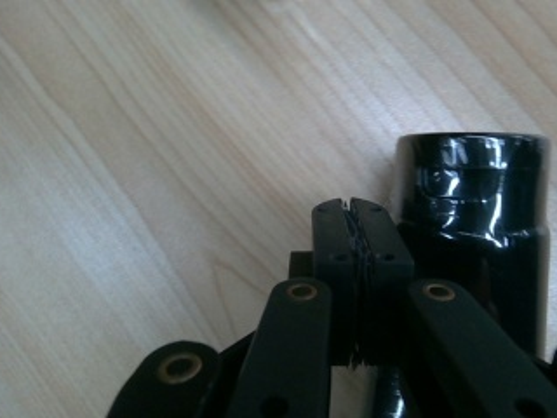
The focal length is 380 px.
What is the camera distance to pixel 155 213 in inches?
5.40

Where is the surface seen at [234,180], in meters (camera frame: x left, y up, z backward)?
(0.015, 0.010, -0.132)

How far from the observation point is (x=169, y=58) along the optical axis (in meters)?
0.138

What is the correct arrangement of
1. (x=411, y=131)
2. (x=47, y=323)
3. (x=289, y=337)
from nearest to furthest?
(x=289, y=337) < (x=411, y=131) < (x=47, y=323)

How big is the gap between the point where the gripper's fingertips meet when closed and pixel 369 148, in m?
0.031

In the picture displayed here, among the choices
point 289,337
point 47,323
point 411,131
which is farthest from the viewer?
point 47,323

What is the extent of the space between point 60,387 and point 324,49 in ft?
0.495

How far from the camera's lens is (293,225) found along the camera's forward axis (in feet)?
0.419

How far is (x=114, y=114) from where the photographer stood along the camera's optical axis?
0.463 feet

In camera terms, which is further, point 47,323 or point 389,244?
point 47,323

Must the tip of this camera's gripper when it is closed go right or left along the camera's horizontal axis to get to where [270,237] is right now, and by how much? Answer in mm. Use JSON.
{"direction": "left", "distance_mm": 22}

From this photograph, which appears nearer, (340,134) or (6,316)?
(340,134)

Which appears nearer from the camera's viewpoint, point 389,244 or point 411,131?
point 389,244

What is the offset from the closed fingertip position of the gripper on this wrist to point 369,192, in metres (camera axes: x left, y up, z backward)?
(-0.011, 0.012, -0.012)

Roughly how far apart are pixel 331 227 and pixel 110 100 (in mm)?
101

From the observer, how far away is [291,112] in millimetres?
129

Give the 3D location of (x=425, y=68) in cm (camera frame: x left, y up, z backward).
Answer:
(-4.9, 4.6, -12.1)

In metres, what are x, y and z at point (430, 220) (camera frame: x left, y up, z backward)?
(-0.033, -0.002, -0.079)

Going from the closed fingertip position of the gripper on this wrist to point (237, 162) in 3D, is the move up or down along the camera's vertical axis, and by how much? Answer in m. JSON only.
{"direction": "up", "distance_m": 0.022}

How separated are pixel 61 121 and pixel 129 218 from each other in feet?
0.146

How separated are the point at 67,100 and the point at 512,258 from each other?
0.152 meters

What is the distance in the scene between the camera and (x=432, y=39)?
121 mm

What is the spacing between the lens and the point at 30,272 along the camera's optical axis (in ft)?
0.478

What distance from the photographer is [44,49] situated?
0.147 metres

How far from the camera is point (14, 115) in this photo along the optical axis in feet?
0.488

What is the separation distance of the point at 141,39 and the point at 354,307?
0.399ft

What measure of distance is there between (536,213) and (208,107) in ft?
0.346
